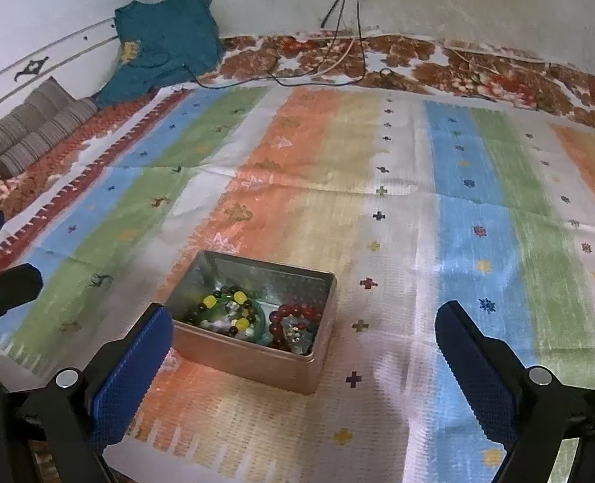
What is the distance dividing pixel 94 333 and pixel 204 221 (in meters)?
0.212

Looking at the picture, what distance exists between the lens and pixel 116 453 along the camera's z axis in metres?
0.219

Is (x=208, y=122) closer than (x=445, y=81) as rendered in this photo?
Yes

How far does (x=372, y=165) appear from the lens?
1.690ft

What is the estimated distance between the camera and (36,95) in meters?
0.694

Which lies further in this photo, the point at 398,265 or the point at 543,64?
the point at 543,64

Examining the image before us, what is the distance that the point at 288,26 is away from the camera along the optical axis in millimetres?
1005

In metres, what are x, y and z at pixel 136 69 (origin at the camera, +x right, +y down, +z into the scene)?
(-0.506, -0.522, 0.856)

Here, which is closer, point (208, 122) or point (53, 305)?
point (53, 305)

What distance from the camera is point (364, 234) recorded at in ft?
1.354

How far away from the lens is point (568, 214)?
406mm

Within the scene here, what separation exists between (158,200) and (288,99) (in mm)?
402

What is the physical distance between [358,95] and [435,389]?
2.145 feet

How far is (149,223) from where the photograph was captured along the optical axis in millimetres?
451

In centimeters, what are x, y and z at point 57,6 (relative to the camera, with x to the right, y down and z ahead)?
(-82.5, -75.9, 69.4)

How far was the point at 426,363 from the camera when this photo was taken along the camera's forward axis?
28.0 cm

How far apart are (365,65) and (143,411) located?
0.934 metres
